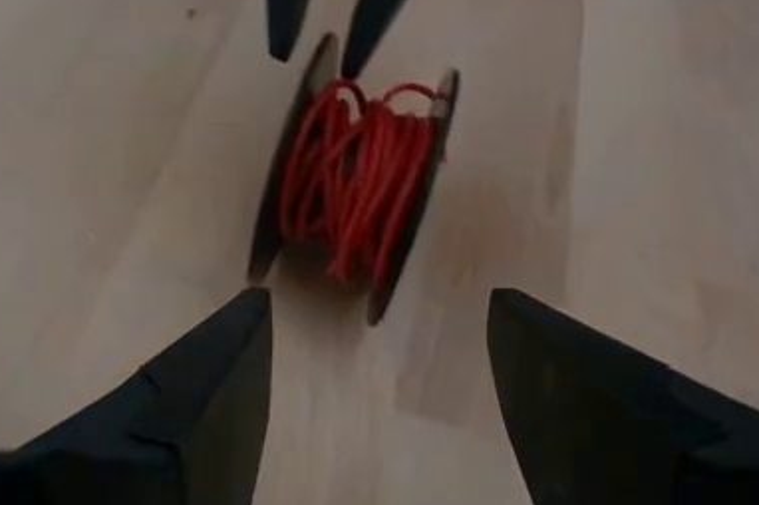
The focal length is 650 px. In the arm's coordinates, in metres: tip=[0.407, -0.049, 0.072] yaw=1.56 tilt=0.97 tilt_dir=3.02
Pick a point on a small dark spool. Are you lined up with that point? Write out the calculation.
Small dark spool: at (265, 235)
Where the gripper would land if it went straight down: (325, 436)
Gap right in the picture ≈ -0.019 m
Gap up in the picture ≈ 0.055 m
Picture right, in the arm's axes = (cos(yaw), sin(yaw)) = (cos(1.56), sin(1.56)) = (0.011, 1.000)
Picture up, in the arm's axes = (-sin(yaw), cos(yaw)) = (-1.000, 0.011)
Move = gap right × picture right + gap up × picture up = -0.019 × (0.011, 1.000) + 0.055 × (-1.000, 0.011) = (-0.055, -0.018) m
Target = tip + move = (0.407, -0.049) + (-0.055, -0.018) = (0.352, -0.067) m
Length of the move = √((-0.055)² + (-0.018)²) = 0.058 m
Lined up (within 0.02 m)? 0.058 ≥ 0.02, so no
